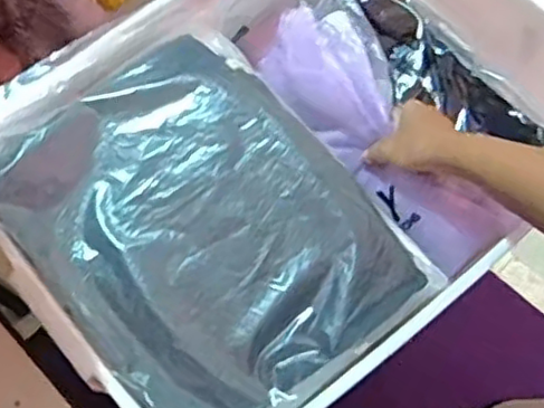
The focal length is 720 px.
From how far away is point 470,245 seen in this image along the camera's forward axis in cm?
69.0

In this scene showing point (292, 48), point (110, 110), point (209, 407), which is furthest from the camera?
point (292, 48)

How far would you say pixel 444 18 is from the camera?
79.4cm

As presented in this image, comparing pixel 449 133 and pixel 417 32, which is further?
pixel 417 32

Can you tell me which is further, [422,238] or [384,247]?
[422,238]

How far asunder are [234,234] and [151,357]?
0.124 metres

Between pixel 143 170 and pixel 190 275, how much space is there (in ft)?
0.336

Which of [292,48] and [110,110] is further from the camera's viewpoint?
[292,48]

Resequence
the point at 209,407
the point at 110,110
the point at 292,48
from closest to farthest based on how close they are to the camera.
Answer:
1. the point at 209,407
2. the point at 110,110
3. the point at 292,48

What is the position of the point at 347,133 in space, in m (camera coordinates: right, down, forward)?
(0.074, -0.070, 0.723)

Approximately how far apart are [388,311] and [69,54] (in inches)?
14.33

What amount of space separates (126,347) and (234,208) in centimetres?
14.7

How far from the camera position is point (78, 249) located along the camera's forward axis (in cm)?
61.9

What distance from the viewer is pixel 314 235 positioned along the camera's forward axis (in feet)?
2.045

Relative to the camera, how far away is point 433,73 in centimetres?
79.9

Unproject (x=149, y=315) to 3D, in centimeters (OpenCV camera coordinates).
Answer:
(-10.4, 9.4, 60.8)

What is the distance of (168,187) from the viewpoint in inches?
24.86

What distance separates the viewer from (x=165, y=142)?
641mm

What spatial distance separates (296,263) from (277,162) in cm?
9.1

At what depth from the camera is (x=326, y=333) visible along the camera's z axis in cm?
60.6

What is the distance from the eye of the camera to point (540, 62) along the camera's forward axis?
726 millimetres

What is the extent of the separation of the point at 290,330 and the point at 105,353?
0.506 ft

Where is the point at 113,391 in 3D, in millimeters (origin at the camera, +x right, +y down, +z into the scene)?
(-124, 146, 562)
